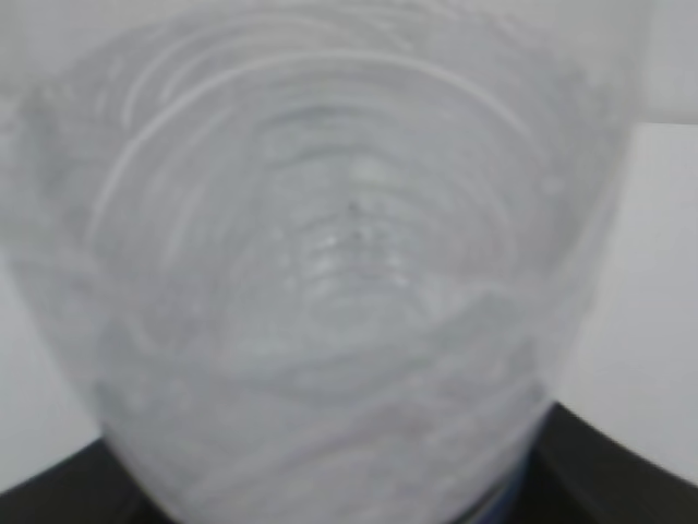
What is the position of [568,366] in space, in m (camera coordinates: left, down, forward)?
(-0.097, 0.055, 0.240)

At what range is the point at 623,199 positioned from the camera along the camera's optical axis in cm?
33.3

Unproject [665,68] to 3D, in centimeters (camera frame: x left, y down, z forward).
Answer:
(-22.2, -12.3, 38.2)

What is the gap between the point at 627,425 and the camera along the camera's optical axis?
219mm

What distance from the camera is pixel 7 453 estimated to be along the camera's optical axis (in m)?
0.221

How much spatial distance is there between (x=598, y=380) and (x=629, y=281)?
0.070m

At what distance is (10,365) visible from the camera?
0.256 metres

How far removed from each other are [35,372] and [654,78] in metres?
0.429

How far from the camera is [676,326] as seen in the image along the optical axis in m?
0.255

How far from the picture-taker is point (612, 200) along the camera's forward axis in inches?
12.90

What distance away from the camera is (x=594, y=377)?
23.6cm

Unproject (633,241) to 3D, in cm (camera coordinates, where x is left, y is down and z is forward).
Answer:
(-15.8, 0.0, 30.3)

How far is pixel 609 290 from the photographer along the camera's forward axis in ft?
0.904

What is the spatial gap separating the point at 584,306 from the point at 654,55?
0.714 feet

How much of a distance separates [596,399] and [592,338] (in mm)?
33

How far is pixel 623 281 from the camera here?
28.0 centimetres
